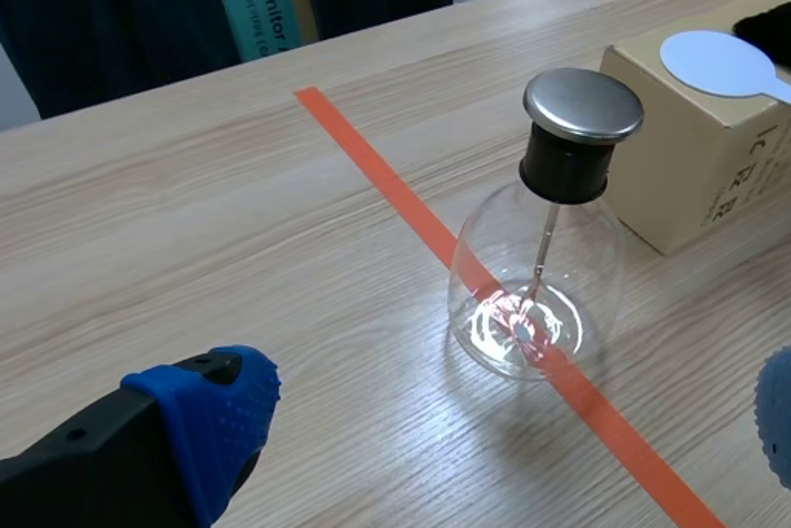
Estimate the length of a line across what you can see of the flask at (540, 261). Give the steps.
Actual span ≈ 16.0 cm
Endpoints: (513, 378), (586, 70)
Apparent span = √((586 − 513)² + (378 − 70)²) = 317 px
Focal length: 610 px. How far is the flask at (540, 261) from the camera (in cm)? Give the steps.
Depth = focal length × actual span / apparent span = 610 × 16.0 / 317 = 30.8 cm
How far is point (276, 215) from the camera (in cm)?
40.7
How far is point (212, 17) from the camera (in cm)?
53.4
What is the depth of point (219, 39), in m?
0.54
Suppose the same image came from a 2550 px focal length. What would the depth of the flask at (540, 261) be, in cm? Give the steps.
Depth = focal length × actual span / apparent span = 2550 × 16.0 / 317 = 128.7 cm
